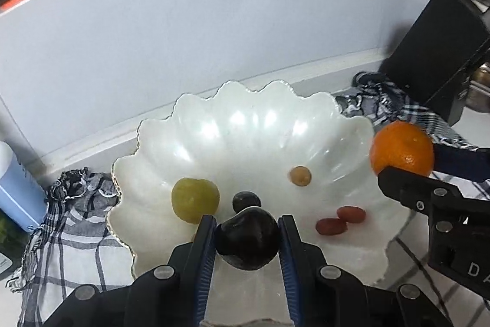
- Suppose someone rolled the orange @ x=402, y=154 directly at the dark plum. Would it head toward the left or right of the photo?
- Left.
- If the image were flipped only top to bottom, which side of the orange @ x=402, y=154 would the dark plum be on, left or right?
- Left.
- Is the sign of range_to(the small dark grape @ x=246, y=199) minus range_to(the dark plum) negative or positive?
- Positive.
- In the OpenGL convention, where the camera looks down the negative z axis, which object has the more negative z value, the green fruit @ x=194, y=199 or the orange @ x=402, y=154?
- The green fruit.
